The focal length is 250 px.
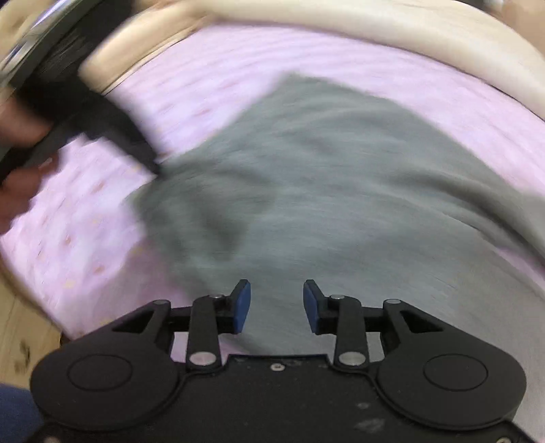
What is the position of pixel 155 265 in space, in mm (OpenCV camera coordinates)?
(-123, 41, 230)

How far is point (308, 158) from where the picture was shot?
0.943ft

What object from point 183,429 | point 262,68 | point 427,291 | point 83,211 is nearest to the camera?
point 183,429

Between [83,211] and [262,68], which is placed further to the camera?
[262,68]

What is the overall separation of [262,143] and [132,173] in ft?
0.595

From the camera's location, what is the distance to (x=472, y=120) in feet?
1.131

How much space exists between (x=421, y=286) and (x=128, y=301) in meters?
0.290

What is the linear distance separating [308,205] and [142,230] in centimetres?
18.5

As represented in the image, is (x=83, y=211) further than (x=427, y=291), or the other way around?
(x=83, y=211)

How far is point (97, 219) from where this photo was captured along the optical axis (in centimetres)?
26.0

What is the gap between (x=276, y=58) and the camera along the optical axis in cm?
43.6

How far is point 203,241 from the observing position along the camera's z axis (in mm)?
239

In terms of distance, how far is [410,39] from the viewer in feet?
1.565

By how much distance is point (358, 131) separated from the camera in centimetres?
31.0

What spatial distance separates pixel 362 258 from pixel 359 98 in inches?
10.87

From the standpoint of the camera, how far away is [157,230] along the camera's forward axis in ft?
0.813

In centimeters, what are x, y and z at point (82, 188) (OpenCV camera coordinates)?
(-28.9, -5.5, 28.7)

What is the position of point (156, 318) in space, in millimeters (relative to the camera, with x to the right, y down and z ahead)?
(-40, 32, 73)

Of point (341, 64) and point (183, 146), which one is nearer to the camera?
point (183, 146)

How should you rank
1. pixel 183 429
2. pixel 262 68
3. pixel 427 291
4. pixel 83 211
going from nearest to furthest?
pixel 183 429
pixel 427 291
pixel 83 211
pixel 262 68

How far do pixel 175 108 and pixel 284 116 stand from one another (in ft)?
0.629

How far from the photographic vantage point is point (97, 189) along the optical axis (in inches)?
11.18

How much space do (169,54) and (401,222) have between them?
675 millimetres
